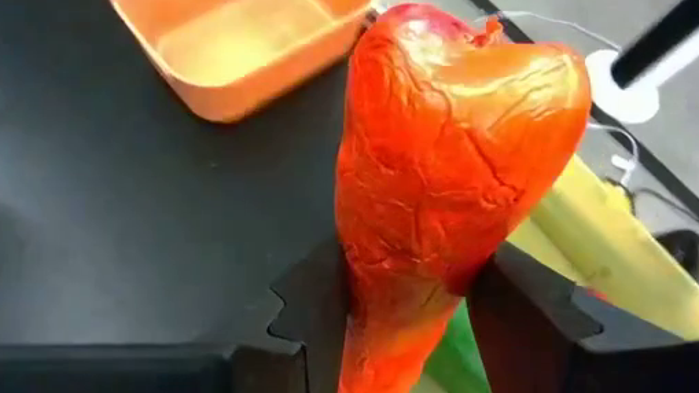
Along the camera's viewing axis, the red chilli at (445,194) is 0.071m out.
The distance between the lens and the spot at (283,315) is 0.067m.
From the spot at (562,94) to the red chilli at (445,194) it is 0.024m.
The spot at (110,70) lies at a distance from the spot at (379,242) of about 0.296m.
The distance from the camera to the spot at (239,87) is 0.262m.
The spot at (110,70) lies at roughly 0.308m from the camera.
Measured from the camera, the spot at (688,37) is 1.218m away.
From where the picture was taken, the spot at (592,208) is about 0.273m away.
